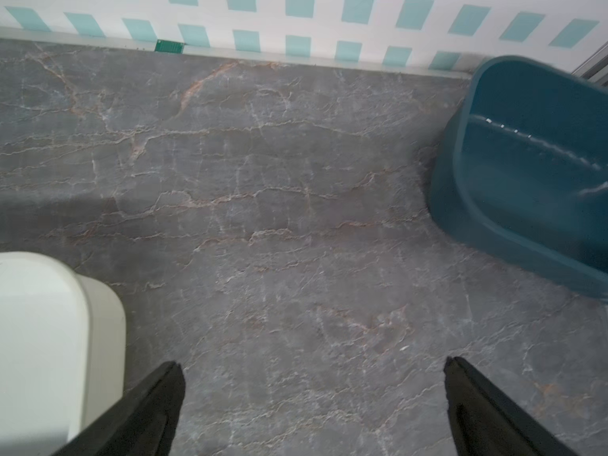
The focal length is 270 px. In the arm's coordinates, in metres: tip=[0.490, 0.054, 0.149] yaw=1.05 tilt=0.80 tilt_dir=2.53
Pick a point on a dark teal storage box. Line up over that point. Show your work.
Dark teal storage box: at (564, 181)
Going straight down, the gripper lands at: (298, 351)
Offset right in the image ≈ 0.288 m
Offset up in the image ≈ 0.161 m
Image right, in the arm's axes = (cos(yaw), sin(yaw)) = (cos(1.05), sin(1.05)) = (0.498, 0.867)
Image up, in the arm's axes = (-sin(yaw), cos(yaw)) = (-0.867, 0.498)
Move = offset right * image right + offset up * image up = 0.288 * (0.498, 0.867) + 0.161 * (-0.867, 0.498) = (0.004, 0.330) m
Goal = tip + move = (0.490, 0.054) + (0.004, 0.330) = (0.494, 0.384) m
Length of the move = sqrt(0.004^2 + 0.330^2) = 0.330 m
Already lined up (within 0.02 m)? 0.330 >= 0.02, so no
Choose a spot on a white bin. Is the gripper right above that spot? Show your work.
White bin: at (32, 329)
Going straight down, the gripper lands at: (298, 351)
Offset right in the image ≈ -0.209 m
Offset up in the image ≈ 0.014 m
Image right, in the arm's axes = (cos(yaw), sin(yaw)) = (cos(1.05), sin(1.05)) = (0.498, 0.867)
Image up, in the arm's axes = (-sin(yaw), cos(yaw)) = (-0.867, 0.498)
Move = offset right * image right + offset up * image up = -0.209 * (0.498, 0.867) + 0.014 * (-0.867, 0.498) = (-0.116, -0.174) m
Goal = tip + move = (0.490, 0.054) + (-0.116, -0.174) = (0.374, -0.120) m
Length of the move = sqrt((-0.116)^2 + (-0.174)^2) = 0.209 m
Lined up (within 0.02 m)? 0.209 >= 0.02, so no
